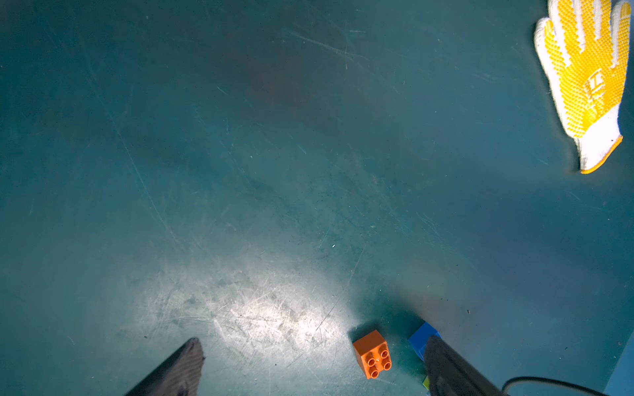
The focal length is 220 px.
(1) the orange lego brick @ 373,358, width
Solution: Somewhere near 0.034 meters.
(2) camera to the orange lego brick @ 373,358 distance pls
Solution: It's 0.229 meters away.
